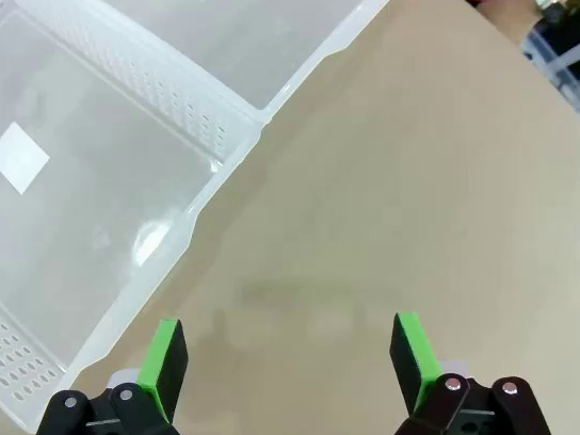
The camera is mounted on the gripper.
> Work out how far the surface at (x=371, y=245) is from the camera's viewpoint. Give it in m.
Around 0.276 m.
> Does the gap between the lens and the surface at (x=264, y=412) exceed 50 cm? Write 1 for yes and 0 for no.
0
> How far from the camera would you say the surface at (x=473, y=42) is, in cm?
The depth is 32.4 cm.
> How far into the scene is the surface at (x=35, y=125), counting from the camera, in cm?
The camera is 24.2 cm from the surface at (x=35, y=125).
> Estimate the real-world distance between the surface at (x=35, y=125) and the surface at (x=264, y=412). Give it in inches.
10.6 in or so.
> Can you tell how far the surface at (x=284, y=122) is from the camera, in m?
Its depth is about 0.278 m.
